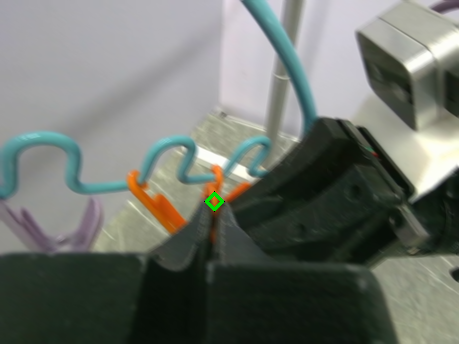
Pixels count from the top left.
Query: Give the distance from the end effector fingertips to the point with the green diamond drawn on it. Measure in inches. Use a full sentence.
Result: The point with the green diamond drawn on it sits 0.5 inches from the gripper's fingertips.
